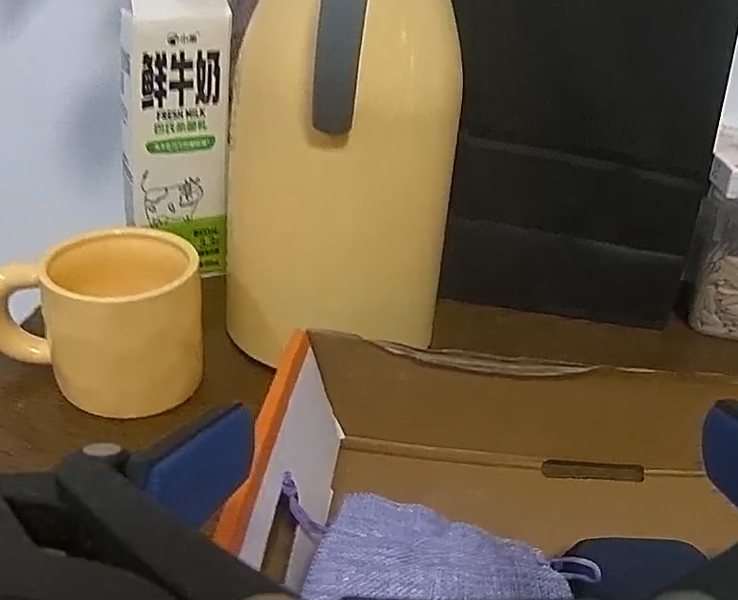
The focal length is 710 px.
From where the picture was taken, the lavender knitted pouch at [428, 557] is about 26 centimeters away.
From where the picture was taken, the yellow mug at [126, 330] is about 36 centimeters away.
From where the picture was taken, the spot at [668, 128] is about 47 centimeters away.
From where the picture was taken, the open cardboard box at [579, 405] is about 36 centimeters away.
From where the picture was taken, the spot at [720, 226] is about 48 centimeters away.
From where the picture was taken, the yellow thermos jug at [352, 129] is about 36 centimeters away.
